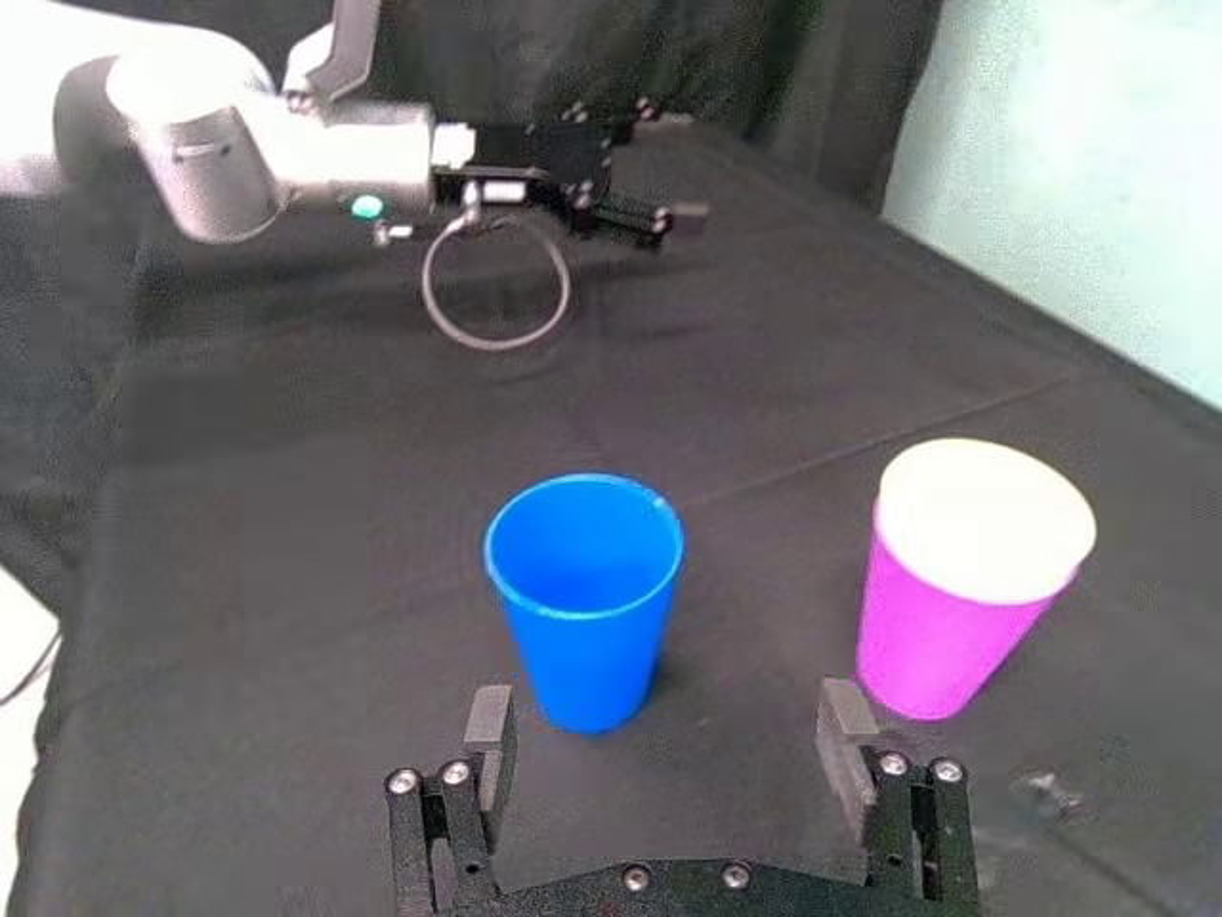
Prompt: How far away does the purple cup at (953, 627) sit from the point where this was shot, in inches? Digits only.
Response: 9.3

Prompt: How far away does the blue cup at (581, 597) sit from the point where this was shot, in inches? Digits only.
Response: 11.7

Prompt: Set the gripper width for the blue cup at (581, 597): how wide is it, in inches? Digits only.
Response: 2.3

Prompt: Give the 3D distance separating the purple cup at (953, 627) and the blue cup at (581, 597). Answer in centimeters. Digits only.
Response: 13.5

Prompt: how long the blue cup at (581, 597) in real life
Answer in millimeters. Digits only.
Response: 89

